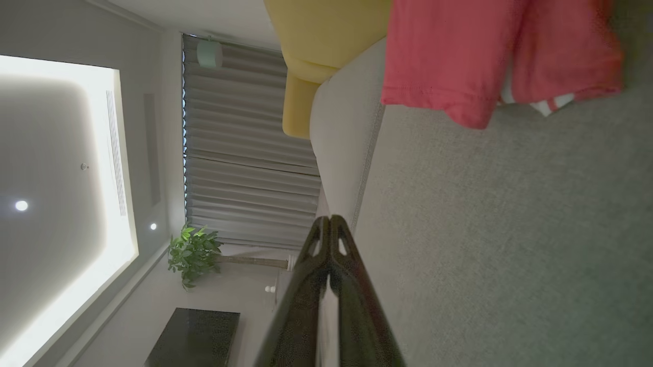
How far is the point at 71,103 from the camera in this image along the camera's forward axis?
2.09 m

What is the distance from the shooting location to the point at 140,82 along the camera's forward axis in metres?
2.77

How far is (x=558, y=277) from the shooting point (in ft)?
0.36

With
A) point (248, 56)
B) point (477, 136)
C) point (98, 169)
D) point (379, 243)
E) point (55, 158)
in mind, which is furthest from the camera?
point (248, 56)

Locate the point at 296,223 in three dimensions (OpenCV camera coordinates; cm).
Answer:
(-50.3, 31.8, 407.6)

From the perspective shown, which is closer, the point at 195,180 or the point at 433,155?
the point at 433,155

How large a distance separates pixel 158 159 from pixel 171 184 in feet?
1.35

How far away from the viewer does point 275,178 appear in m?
3.77

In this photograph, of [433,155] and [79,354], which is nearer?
[433,155]

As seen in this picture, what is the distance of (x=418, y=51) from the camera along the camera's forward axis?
0.613ft

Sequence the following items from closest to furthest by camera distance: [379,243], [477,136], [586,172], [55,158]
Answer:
1. [586,172]
2. [477,136]
3. [379,243]
4. [55,158]

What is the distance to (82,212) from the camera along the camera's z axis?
7.901ft

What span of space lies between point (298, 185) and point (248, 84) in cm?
152.8

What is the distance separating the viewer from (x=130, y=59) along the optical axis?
100.57 inches

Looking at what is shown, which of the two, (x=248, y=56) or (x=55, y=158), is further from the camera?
(x=248, y=56)

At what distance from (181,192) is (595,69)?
428.1 centimetres

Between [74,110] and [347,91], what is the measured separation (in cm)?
272.6

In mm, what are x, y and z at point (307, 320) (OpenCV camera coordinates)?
(-5, 29, 61)

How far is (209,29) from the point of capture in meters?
2.54

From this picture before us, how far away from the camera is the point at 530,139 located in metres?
0.13

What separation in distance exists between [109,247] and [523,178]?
3818 millimetres

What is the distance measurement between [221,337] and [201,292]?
789mm

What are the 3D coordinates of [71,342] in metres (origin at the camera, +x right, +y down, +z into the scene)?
(-2.390, 1.294, 2.205)
